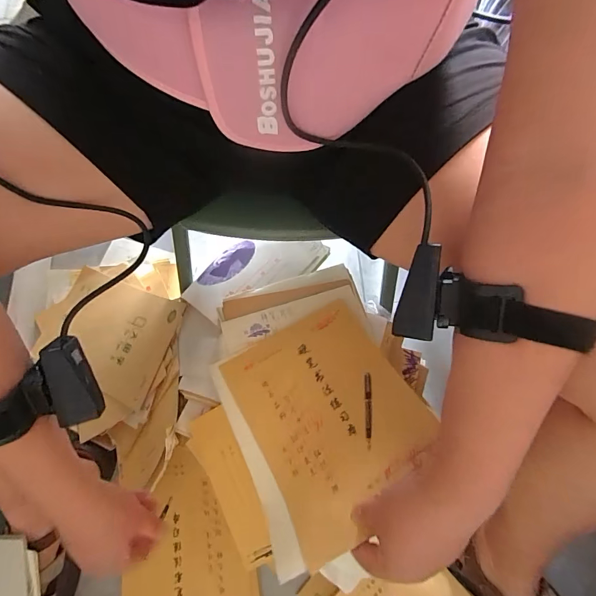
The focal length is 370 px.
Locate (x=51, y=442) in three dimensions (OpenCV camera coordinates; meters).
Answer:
(-0.209, 0.123, 0.308)

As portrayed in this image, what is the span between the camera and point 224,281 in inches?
22.57

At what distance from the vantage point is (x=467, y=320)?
0.818 feet

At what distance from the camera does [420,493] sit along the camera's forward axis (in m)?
0.279

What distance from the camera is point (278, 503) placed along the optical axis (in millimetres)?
405

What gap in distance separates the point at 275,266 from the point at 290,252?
0.108ft

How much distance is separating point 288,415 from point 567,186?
0.362m

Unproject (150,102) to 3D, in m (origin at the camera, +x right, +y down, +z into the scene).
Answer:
(-0.147, -0.194, 0.376)

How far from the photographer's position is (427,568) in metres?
0.272

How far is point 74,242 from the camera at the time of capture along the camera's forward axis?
0.345 m

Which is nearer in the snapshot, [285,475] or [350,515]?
[350,515]

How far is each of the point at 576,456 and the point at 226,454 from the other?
0.354 meters

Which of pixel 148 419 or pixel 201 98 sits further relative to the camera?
pixel 148 419

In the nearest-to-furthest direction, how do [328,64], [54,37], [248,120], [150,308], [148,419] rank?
[328,64]
[248,120]
[54,37]
[148,419]
[150,308]

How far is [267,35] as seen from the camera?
9.34 inches

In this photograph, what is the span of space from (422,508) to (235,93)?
33.1cm

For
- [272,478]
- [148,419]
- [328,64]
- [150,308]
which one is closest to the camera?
[328,64]

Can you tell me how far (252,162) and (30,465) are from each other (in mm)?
357

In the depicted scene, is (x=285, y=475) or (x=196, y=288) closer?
(x=285, y=475)

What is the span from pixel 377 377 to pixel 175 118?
0.366m

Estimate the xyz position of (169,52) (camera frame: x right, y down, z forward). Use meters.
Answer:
(-0.086, -0.163, 0.252)

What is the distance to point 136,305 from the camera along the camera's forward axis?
2.190 ft

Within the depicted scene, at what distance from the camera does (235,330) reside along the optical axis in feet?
1.631
